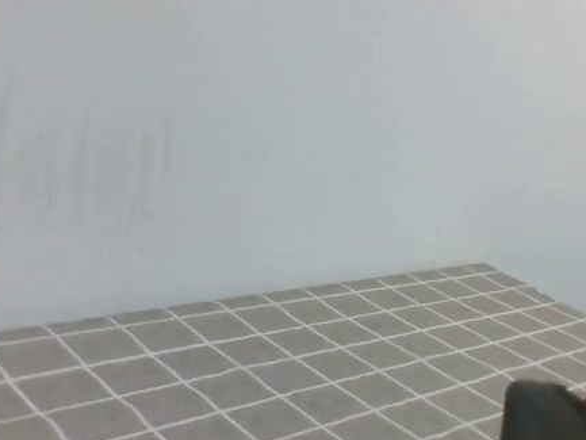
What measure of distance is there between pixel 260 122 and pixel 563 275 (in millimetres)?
516

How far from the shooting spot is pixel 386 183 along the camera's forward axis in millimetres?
723

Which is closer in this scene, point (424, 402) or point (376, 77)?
point (424, 402)

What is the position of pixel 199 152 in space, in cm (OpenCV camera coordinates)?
(-6.6, -4.8, 58.3)

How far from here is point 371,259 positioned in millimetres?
747

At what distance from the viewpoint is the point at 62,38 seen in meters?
0.491

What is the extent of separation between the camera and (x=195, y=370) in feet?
1.698

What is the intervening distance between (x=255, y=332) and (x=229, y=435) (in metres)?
0.144

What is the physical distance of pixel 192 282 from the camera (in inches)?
24.35

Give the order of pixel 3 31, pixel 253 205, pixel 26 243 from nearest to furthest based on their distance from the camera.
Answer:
pixel 3 31, pixel 26 243, pixel 253 205

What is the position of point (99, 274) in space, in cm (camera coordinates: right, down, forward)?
(-13.3, 3.7, 56.2)

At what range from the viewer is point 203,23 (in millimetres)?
550

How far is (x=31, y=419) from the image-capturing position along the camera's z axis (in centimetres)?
43.1

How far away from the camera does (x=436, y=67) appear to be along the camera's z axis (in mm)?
712

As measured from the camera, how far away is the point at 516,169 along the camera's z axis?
84.0cm

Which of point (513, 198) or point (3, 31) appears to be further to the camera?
point (513, 198)

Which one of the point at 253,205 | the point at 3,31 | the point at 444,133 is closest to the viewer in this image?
the point at 3,31

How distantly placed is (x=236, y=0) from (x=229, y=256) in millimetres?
190

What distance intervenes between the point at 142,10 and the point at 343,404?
0.276 metres

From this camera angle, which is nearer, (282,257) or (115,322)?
(115,322)

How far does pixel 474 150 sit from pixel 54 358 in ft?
1.487

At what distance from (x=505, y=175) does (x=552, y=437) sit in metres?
0.763

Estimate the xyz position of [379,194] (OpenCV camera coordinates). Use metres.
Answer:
(0.076, -0.022, 0.723)
